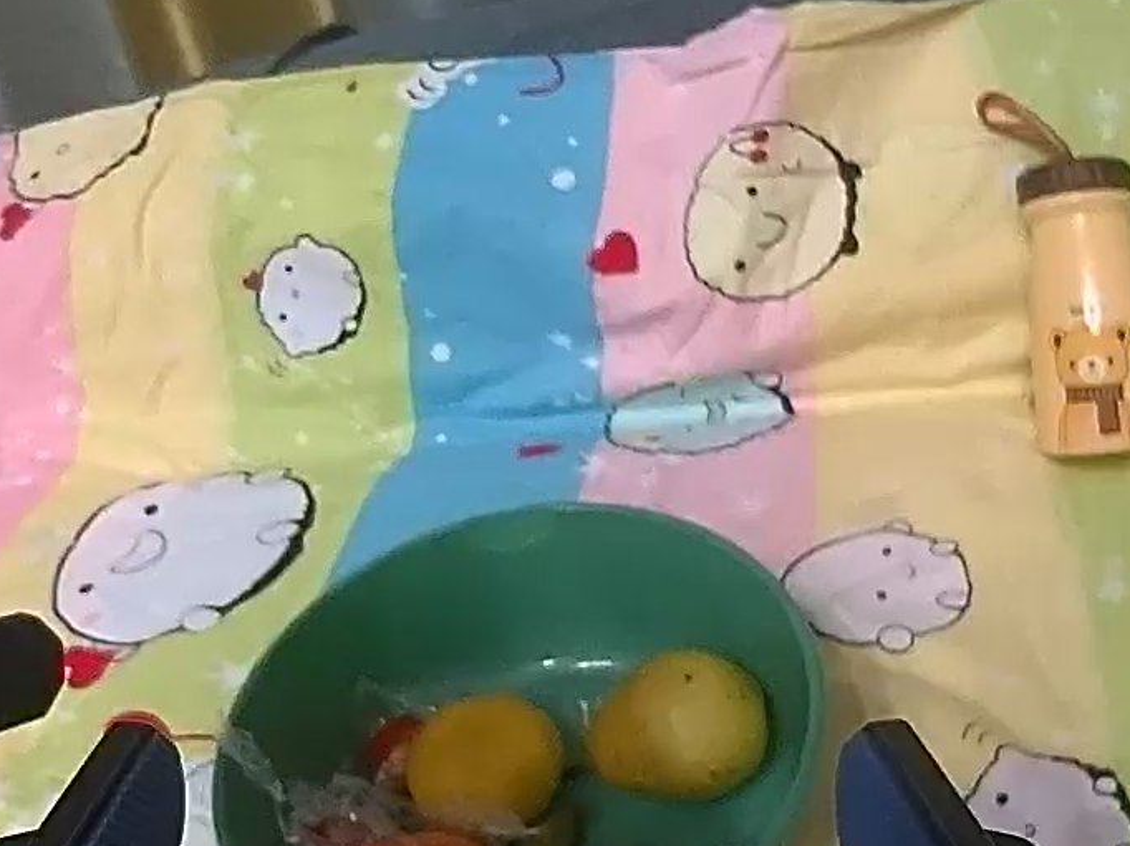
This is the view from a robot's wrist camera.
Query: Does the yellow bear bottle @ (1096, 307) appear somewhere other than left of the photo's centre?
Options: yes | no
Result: yes
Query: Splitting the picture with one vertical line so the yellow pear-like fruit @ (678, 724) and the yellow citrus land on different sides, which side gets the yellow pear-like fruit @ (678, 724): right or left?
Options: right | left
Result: right
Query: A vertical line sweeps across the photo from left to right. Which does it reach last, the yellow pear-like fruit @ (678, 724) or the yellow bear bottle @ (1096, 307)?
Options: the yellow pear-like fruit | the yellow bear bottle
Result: the yellow bear bottle
